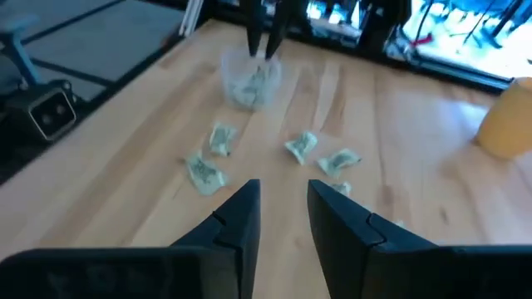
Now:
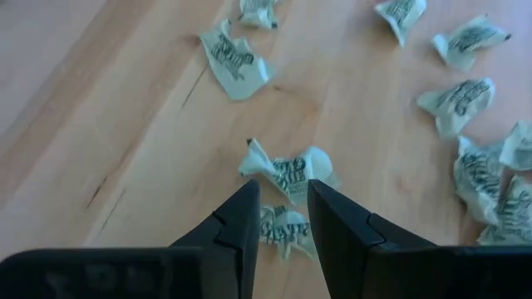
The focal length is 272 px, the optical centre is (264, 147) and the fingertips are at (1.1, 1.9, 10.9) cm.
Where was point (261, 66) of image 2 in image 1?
[220, 176]
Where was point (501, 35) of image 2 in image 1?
[355, 159]
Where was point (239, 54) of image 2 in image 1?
[207, 169]
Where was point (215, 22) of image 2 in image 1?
[194, 150]
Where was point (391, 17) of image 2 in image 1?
[295, 148]
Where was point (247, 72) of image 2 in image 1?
[212, 179]
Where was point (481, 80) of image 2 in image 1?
[341, 183]
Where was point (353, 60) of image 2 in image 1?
[273, 172]
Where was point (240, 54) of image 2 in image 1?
[208, 169]
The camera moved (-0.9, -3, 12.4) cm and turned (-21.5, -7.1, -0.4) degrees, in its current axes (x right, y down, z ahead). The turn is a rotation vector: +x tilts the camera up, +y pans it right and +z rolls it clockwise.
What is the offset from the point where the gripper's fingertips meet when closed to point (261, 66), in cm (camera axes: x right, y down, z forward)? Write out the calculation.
Same point in image 1: (220, 176)
Lens distortion: small
Corrected for the turn = (220, 176) rotated by (21.5, 7.1, 0.4) degrees = (254, 72)
Disparity in x = 254 - 261 = -7 px, too small to triangulate
Depth ≈ 16.4 cm
Right of the camera = (x - centre x) * depth / focal length = (261 - 264) * 16.4 / 272 = -0.2 cm
Down from the camera = (y - centre y) * depth / focal length = (66 - 147) * 16.4 / 272 = -4.9 cm
From the fingertips = (right, down, depth) - fingertips = (-0.2, -4.9, 16.4) - (1.1, 1.9, 10.9) = (-1.3, -6.8, 5.5) cm
Would closing now pinch that exact spot? no
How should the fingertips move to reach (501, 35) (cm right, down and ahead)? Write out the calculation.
Same point in image 1: (355, 159)
Lens distortion: small
Corrected for the turn = (355, 159) rotated by (21.5, 7.1, 0.4) degrees = (402, 52)
Disparity in x = 402 - 501 = -99 px
Pixels from centre = 402 - 264 = 138 px
Depth = (focal length * move right - pixels from centre * move ahead) / disparity = (272 * (-0.9) - 138 * 12.4) / (-99) = (-244.8 - 1711.2) / (-99) = -1956 / (-99) = 19.8 cm
Right of the camera ≈ 17.5 cm
Down from the camera ≈ -8.3 cm
From the fingertips = (right, down, depth) - fingertips = (17.5, -8.3, 19.8) - (1.1, 1.9, 10.9) = (16.4, -10.2, 8.9) cm
Would closing now pinch that exact spot? no
